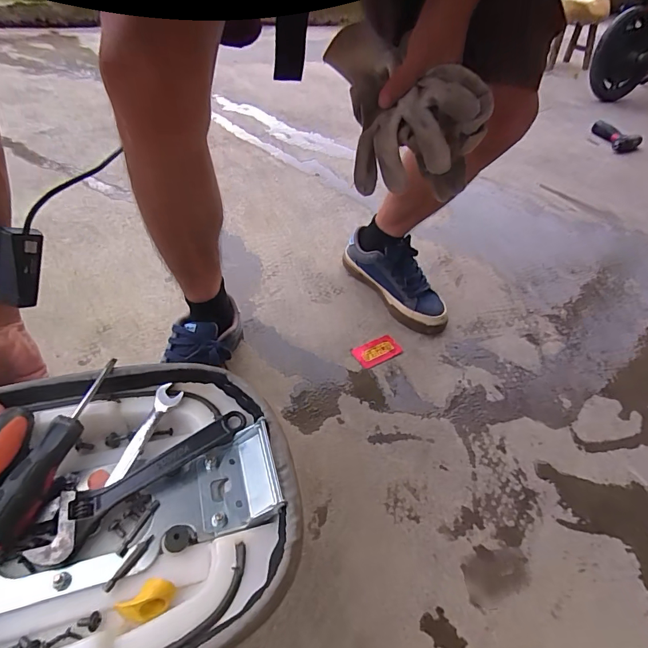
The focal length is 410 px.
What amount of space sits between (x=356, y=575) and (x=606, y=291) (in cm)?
85.1

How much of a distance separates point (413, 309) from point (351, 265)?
0.575ft

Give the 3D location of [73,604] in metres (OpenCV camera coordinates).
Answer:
(-0.193, 0.216, 0.315)

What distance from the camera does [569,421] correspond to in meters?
0.688

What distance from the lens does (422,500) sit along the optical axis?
1.892 feet

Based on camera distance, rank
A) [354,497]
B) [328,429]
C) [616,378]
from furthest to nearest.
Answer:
[616,378], [328,429], [354,497]

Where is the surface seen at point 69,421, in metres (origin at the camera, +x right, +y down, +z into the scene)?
(-0.230, 0.088, 0.370)

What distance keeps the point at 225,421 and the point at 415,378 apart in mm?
404

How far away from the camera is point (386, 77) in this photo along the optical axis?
44.5 cm

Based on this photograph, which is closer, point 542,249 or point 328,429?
point 328,429

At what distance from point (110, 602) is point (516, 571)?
470 mm

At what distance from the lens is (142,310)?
0.779 meters

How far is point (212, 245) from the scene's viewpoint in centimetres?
54.2

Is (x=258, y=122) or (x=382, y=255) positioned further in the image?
(x=258, y=122)

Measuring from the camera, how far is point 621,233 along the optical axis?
1.107 m

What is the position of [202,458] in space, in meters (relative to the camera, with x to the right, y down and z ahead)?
(-0.120, 0.133, 0.405)

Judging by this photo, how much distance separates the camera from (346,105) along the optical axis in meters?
1.552

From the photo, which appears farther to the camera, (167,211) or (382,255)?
(382,255)

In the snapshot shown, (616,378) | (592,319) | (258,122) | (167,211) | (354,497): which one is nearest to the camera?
(167,211)

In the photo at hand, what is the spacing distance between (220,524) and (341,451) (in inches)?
11.01

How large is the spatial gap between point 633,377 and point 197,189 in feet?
2.795

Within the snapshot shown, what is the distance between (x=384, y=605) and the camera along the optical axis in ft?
1.582

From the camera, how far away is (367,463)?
608 mm
